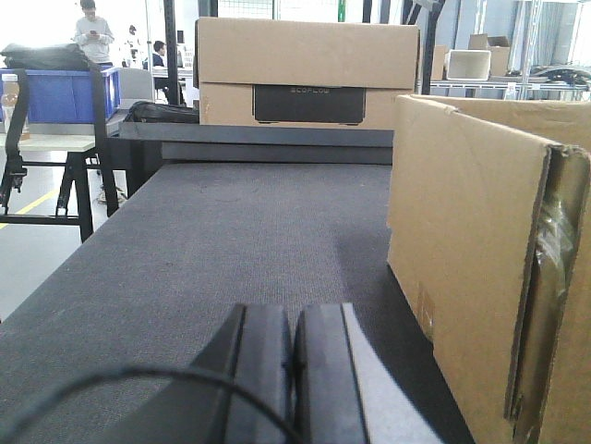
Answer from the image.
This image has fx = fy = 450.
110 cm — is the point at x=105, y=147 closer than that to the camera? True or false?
false
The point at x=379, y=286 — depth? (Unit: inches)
Its depth is about 20 in.
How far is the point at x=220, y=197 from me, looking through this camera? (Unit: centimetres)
Depth: 80 cm.
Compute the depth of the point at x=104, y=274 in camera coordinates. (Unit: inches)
The depth is 20 in.
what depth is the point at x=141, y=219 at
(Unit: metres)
It's about 0.70 m away.
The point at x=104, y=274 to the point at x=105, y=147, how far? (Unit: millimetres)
Approximately 1133 mm.
